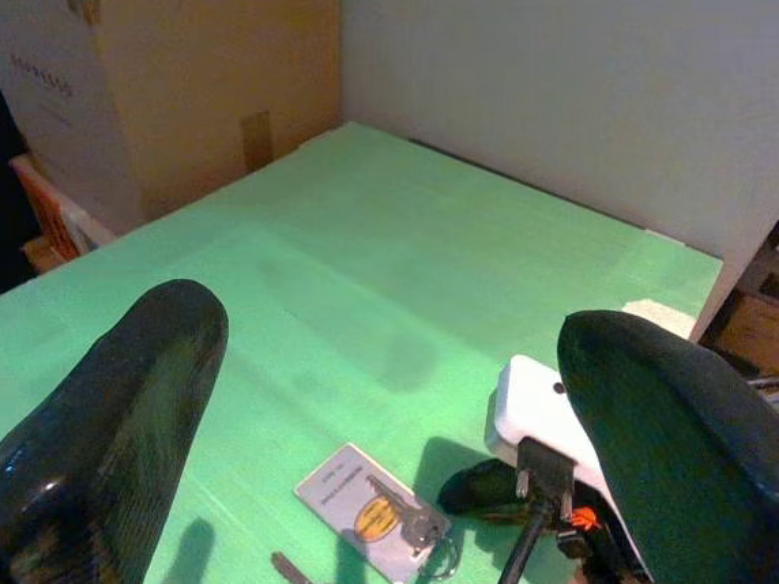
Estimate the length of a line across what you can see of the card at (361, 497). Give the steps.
Physical size ≈ 8.2 cm
Opposite edges: (322, 462), (427, 558)
Size in the image = sqrt((427 - 322)^2 + (558 - 462)^2) = 142 px
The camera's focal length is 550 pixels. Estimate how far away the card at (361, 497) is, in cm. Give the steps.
Distance = focal length * physical size / size in the image = 550 * 8.2 / 142 = 31.8 cm
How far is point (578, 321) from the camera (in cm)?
9.7
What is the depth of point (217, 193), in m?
0.599
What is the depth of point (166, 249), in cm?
52.1
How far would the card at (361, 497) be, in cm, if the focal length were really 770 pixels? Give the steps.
Distance = focal length * physical size / size in the image = 770 * 8.2 / 142 = 44.5 cm
